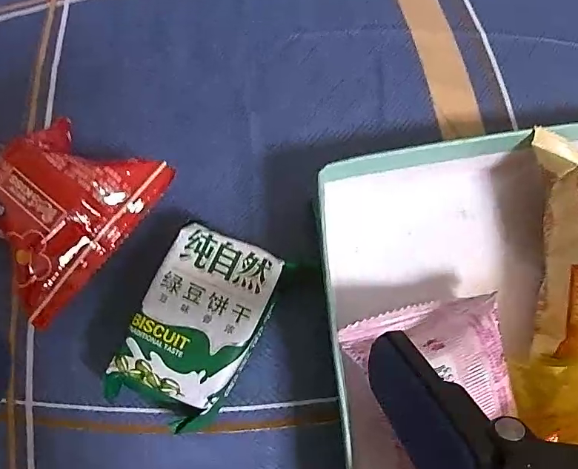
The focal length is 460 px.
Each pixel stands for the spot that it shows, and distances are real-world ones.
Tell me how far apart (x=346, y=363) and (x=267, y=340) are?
0.039m

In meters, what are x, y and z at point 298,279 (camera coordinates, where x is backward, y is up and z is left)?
(-0.186, -0.018, -0.004)

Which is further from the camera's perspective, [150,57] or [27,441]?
[150,57]

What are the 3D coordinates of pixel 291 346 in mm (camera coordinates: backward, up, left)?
(-180, -45, -2)

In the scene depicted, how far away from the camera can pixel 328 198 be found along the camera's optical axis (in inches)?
7.35

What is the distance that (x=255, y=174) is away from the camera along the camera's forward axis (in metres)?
0.197

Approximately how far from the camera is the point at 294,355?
179 millimetres

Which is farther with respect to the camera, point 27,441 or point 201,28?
point 201,28

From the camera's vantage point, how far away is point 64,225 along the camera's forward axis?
143 millimetres

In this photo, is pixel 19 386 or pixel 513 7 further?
pixel 513 7

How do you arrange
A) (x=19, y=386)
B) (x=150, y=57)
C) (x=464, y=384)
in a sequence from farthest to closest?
(x=150, y=57)
(x=19, y=386)
(x=464, y=384)

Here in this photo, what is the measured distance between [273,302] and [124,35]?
0.160 m

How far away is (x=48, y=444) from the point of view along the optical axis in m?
0.160

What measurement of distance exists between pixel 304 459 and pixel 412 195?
11.8cm

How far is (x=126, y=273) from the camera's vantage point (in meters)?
0.182

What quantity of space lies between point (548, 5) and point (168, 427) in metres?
0.326

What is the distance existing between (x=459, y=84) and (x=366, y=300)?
0.122 metres

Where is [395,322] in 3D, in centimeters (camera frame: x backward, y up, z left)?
(-16.0, -3.2, -3.9)

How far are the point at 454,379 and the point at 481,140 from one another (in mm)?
94

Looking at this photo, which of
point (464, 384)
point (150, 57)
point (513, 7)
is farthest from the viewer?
point (513, 7)

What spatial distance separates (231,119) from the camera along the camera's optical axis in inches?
8.03

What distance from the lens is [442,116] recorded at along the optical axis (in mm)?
211

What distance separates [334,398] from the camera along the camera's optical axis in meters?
0.175
